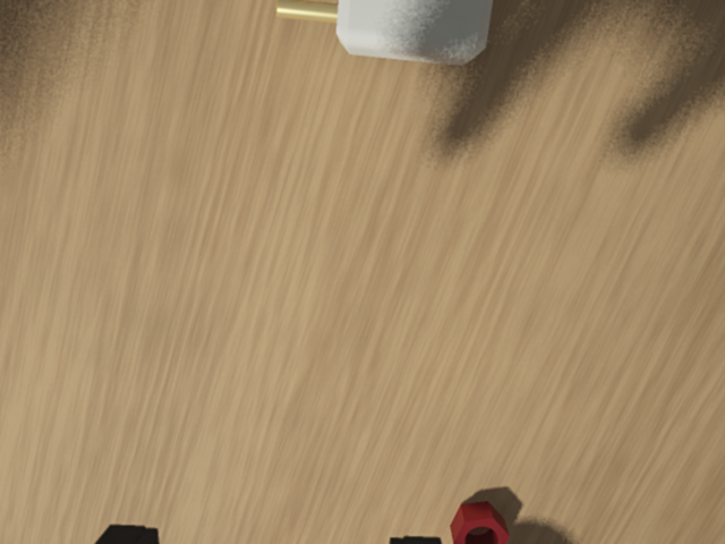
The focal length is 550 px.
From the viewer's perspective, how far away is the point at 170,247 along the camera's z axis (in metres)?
0.162

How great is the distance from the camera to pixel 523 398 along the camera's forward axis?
17.4 cm

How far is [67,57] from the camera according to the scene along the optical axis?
0.149 m

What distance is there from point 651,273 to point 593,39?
6.9 centimetres

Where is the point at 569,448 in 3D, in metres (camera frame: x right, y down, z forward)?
(0.067, 0.057, 0.178)

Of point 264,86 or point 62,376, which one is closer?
point 264,86

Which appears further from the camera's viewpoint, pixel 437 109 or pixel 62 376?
pixel 62 376

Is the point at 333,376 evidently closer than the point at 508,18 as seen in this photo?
No

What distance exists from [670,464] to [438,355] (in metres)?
0.086

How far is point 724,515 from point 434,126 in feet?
0.531

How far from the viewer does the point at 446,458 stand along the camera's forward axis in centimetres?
18.0

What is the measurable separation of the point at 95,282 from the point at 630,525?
0.191 meters

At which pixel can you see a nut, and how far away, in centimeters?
(478,518), 17.7 centimeters

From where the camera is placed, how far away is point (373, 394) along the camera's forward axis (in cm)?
17.4

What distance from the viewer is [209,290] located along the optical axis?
166mm

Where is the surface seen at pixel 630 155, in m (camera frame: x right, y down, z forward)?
(0.075, -0.032, 0.153)

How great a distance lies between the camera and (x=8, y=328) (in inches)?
6.72

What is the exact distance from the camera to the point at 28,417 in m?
0.179
